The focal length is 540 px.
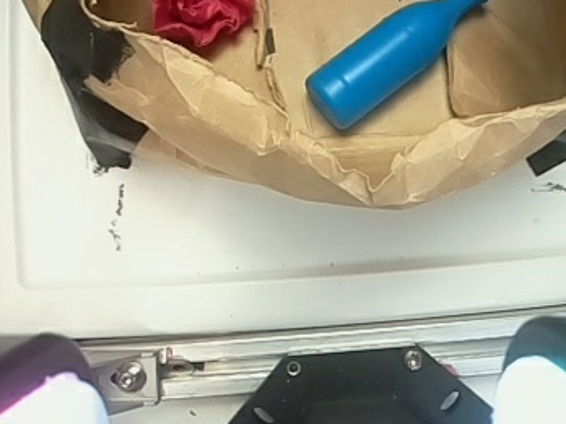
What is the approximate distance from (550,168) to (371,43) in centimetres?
11.9

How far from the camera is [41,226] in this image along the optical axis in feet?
0.964

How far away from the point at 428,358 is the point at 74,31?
0.218 metres

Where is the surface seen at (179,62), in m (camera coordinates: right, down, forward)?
(-0.032, -0.046, 0.164)

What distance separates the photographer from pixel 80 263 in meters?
0.292

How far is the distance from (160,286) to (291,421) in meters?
0.097

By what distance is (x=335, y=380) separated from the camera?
271mm

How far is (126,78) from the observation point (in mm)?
176

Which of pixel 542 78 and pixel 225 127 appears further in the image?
pixel 542 78

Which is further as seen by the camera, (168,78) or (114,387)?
(114,387)

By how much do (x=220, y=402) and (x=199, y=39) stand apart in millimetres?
193

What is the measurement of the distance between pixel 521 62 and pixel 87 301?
26.8 cm

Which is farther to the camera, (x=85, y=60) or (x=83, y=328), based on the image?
(x=83, y=328)

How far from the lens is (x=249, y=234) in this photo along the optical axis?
0.956 ft

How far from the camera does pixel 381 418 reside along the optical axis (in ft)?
0.787

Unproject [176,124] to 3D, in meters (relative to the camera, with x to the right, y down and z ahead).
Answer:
(-0.036, -0.029, 0.179)

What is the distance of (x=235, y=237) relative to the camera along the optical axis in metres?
0.291

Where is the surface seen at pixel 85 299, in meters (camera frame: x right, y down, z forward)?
(-0.106, 0.047, 0.290)

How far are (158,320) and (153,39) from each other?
0.172 metres

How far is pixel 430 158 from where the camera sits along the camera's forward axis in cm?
16.1

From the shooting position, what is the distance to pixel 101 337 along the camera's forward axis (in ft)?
0.962
